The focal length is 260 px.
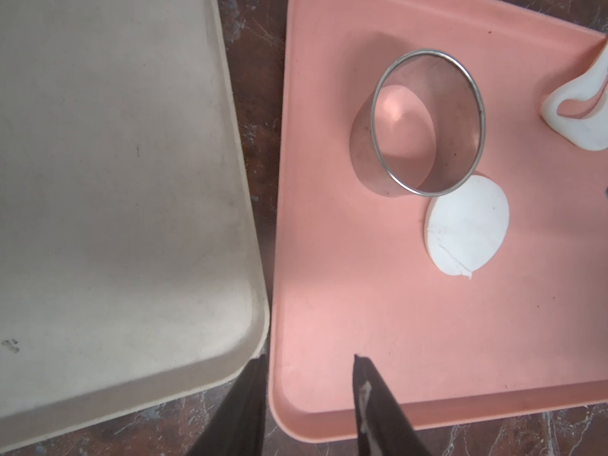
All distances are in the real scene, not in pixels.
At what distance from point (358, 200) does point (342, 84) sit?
67 millimetres

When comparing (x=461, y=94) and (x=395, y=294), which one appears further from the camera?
(x=395, y=294)

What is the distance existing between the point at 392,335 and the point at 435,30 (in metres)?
0.195

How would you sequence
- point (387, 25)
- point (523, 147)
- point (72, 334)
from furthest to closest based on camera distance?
1. point (523, 147)
2. point (387, 25)
3. point (72, 334)

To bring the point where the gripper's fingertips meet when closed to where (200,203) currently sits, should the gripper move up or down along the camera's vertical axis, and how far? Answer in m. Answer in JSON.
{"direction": "up", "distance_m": 0.063}

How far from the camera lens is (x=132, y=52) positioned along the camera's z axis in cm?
13.4

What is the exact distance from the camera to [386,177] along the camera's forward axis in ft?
0.441

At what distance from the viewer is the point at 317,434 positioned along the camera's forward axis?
0.518 feet

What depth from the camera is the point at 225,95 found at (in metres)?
0.139

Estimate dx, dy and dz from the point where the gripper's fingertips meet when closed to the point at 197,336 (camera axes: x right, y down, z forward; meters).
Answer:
(-0.063, 0.009, 0.054)

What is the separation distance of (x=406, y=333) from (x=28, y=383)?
217mm

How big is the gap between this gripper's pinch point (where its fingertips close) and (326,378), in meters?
0.084

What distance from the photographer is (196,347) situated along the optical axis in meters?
0.149

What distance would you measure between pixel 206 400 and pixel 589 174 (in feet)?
1.079

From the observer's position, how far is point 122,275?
13.9 cm

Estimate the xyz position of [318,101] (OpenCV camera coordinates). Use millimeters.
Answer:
(9, -72, 154)

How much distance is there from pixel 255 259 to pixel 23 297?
0.379 feet

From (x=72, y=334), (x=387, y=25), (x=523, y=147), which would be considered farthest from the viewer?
(x=523, y=147)

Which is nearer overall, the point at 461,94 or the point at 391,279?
the point at 461,94

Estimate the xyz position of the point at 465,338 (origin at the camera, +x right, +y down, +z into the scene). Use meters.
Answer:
(0.120, 0.077, 0.189)

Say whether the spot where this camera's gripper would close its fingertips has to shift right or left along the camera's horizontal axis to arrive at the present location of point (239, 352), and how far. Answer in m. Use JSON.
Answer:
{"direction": "left", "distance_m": 0.039}

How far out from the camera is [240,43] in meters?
0.147

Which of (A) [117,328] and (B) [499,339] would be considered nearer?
(A) [117,328]

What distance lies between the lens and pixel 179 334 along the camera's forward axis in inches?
5.78

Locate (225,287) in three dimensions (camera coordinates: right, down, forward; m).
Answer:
(-0.046, 0.032, 0.150)

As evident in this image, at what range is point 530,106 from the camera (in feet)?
0.621

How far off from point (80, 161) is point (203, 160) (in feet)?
0.195
